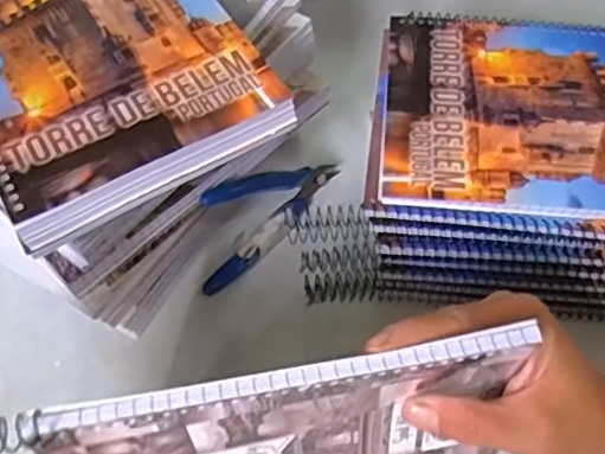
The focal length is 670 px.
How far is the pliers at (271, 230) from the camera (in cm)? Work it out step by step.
Opposite edges: (335, 165), (208, 296)
True size across the view ≈ 11.6 cm
Apparent size = √((335 − 208)² + (296 − 165)²) = 182 px
Distance from the camera = focal length × true size / apparent size = 670 × 11.6 / 182 = 42.7 cm
